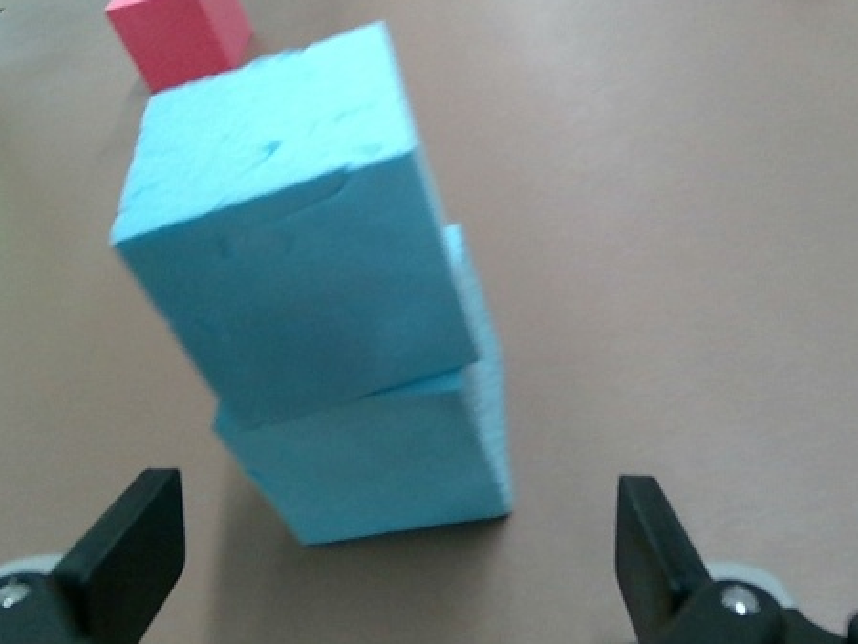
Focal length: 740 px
Does the light blue block located at [406, 457] lie closer than 50 mm to the tips of the claw? Reply YES or NO.

YES

